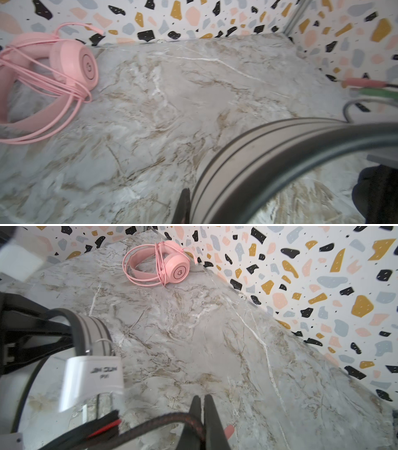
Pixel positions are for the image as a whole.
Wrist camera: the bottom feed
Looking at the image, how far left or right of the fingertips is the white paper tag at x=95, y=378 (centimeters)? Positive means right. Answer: -8.3
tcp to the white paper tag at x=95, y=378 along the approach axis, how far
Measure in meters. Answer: 0.024
